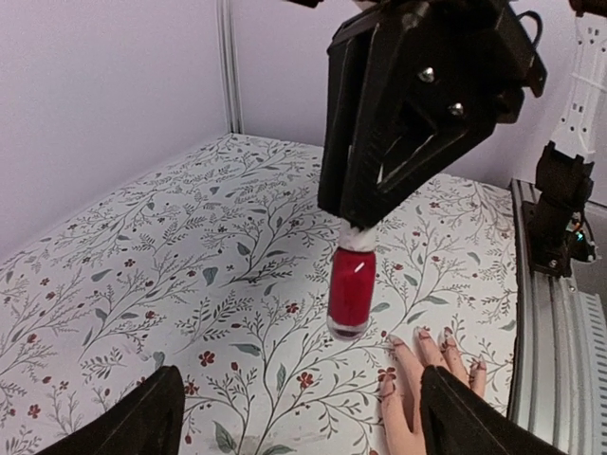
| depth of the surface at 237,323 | 319 mm |
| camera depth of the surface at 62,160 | 484 mm |
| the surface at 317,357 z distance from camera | 284 mm |
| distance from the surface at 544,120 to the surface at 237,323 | 667 mm |
